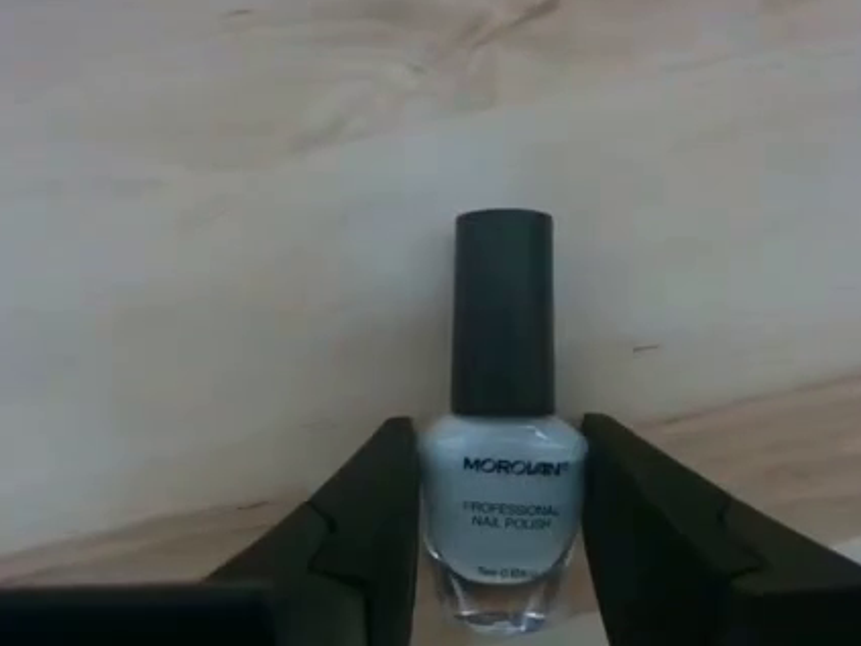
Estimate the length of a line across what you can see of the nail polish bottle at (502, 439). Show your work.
True size ≈ 5.8 cm
Endpoints: (502, 210), (502, 632)
Size in pixels = 632 − 210 = 422 px
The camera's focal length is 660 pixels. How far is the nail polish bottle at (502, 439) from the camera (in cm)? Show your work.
Distance = focal length × true size / size in pixels = 660 × 5.8 / 422 = 9.1 cm
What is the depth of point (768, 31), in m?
0.112
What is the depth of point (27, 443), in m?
0.103
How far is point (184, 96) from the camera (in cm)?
10.4
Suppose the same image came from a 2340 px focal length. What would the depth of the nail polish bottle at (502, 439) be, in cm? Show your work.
Distance = focal length × true size / size in pixels = 2340 × 5.8 / 422 = 32.2 cm
